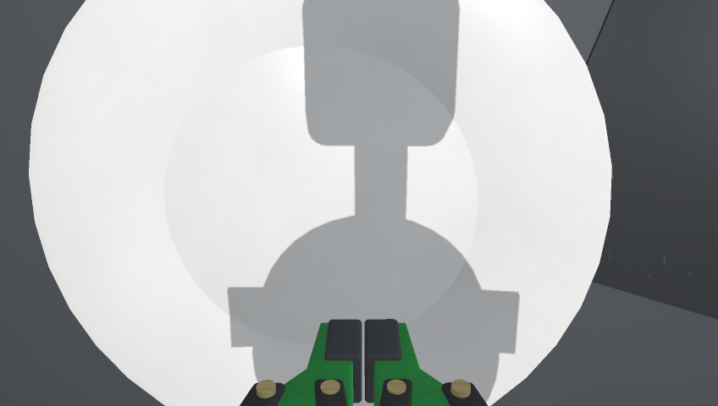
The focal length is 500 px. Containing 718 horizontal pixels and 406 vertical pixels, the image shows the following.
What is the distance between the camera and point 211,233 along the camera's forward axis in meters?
0.246

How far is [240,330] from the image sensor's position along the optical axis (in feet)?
0.855

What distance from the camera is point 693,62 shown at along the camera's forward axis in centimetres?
22.1

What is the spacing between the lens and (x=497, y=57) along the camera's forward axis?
21.1cm

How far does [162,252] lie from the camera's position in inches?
9.76

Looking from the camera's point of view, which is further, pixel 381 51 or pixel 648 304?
pixel 648 304

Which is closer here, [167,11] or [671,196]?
[167,11]

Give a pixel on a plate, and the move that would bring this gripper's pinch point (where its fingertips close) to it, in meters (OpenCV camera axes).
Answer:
(318, 184), offset (-0.020, -0.050, 0.089)

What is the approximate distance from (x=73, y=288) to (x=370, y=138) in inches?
6.35

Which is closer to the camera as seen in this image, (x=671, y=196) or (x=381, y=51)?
(x=381, y=51)

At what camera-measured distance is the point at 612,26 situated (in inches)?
8.57

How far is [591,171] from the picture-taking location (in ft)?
0.719

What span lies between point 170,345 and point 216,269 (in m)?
0.047

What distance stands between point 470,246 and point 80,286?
0.627 ft

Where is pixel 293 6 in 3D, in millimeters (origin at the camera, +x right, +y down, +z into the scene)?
(-28, -83, 210)

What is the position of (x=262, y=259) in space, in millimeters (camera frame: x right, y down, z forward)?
(-49, 28, 250)

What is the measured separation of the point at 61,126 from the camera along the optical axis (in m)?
0.221

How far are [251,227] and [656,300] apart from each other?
209 mm
